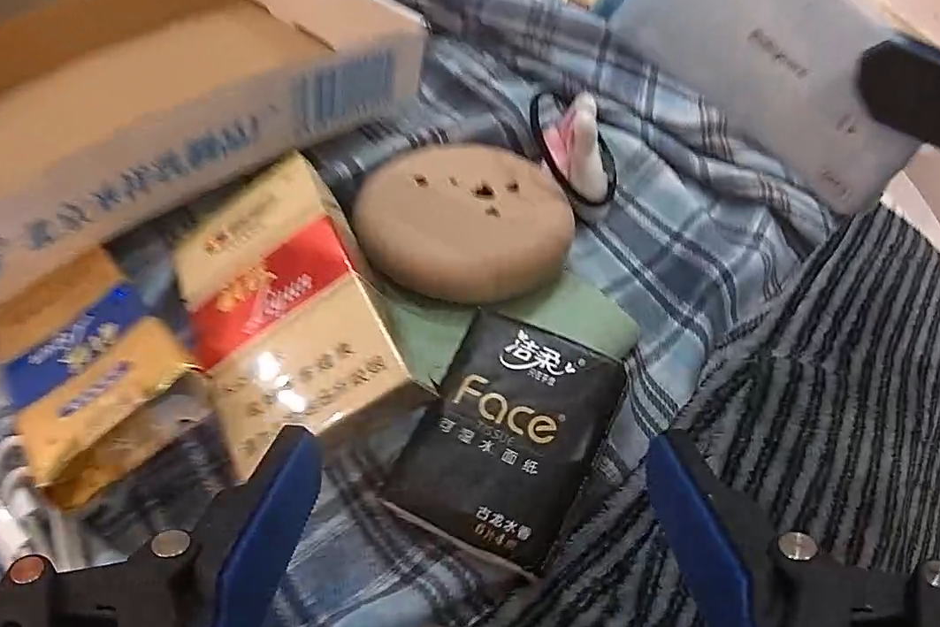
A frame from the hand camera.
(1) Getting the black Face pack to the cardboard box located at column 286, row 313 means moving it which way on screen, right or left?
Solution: left
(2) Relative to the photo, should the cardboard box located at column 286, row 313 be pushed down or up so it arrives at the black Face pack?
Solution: down
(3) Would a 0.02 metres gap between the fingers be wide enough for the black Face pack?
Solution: no
